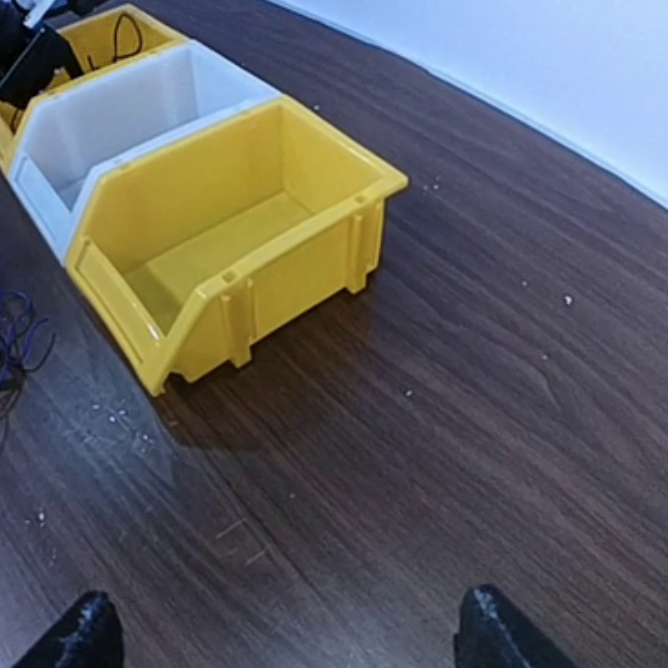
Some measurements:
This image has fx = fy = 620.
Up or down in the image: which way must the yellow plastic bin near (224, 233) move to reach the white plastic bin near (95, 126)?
up
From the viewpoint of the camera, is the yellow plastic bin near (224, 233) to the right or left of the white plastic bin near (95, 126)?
right
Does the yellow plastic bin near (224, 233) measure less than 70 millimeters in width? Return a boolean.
false
